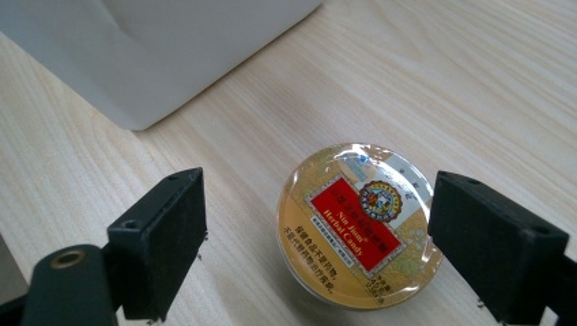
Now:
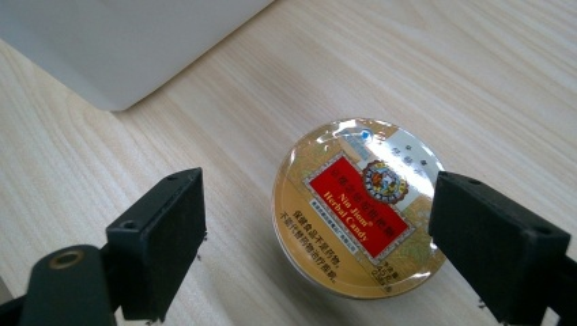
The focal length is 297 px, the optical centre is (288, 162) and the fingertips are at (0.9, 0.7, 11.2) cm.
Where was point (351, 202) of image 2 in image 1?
[349, 220]
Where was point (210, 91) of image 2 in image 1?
[222, 114]
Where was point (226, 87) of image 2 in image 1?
[237, 111]
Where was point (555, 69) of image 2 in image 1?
[541, 101]
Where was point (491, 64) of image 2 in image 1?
[482, 94]
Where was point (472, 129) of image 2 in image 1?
[464, 154]
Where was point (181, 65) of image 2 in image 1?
[197, 90]
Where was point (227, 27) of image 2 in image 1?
[239, 56]
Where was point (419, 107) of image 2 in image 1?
[415, 133]
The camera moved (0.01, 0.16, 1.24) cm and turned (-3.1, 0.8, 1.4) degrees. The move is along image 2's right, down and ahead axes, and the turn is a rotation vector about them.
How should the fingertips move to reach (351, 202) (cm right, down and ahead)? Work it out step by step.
Same point in image 1: (349, 220)
Lens distortion: small
Without the rotation = (349, 220) rotated by (3.1, -0.8, -1.4) degrees = (345, 202)
Shift in x = 345 - 351 = -6 px, too small to triangulate
Depth: about 10.7 cm
Right of the camera = (x - centre x) * depth / focal length = (351 - 288) * 10.7 / 297 = 2.3 cm
Down from the camera = (y - centre y) * depth / focal length = (202 - 162) * 10.7 / 297 = 1.4 cm
From the fingertips = (right, down, depth) - fingertips = (2.3, 1.4, 10.7) - (0.9, 0.7, 11.2) = (1.4, 0.7, -0.5) cm
If I closed now, would that point be between the fingertips? yes
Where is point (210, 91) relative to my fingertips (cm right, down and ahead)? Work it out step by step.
Same point in image 1: (222, 114)
Lens distortion: small
Without the rotation = (222, 114) rotated by (3.1, -0.8, -1.4) degrees = (216, 99)
Shift in y = 99 - 91 = 8 px, too small to triangulate
Depth: about 15.7 cm
Right of the camera = (x - centre x) * depth / focal length = (210 - 288) * 15.7 / 297 = -4.1 cm
Down from the camera = (y - centre y) * depth / focal length = (91 - 162) * 15.7 / 297 = -3.8 cm
From the fingertips = (right, down, depth) - fingertips = (-4.1, -3.8, 15.7) - (0.9, 0.7, 11.2) = (-5.0, -4.5, 4.5) cm
If I closed now, would that point be between the fingertips? no
